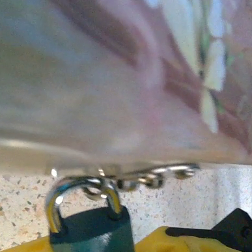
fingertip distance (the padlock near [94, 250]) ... 2.2 centimetres.
